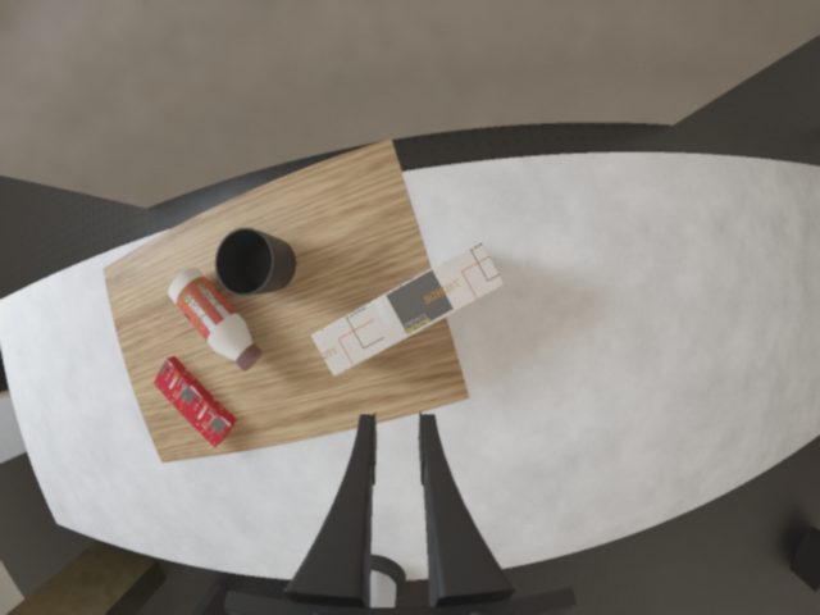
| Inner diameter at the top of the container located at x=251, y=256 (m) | 0.060 m |
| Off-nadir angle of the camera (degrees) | 5° |
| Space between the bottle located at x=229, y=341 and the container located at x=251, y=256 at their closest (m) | 0.030 m |
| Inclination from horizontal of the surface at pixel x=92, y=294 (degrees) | 0° |
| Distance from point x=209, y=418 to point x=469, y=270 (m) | 0.335 m |
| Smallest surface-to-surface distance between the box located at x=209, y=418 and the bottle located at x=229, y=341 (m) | 0.066 m |
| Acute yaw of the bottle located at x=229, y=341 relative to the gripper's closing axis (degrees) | 44° |
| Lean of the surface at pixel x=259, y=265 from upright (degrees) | 90° |
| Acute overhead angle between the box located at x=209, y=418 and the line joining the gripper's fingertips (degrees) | 40° |
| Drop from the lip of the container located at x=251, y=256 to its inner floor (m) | 0.061 m |
